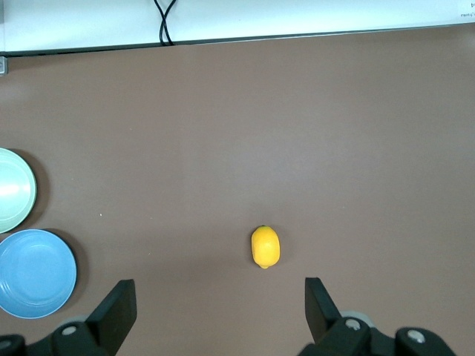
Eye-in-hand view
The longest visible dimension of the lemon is 3.5 inches.
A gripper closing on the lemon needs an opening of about 2.3 inches.
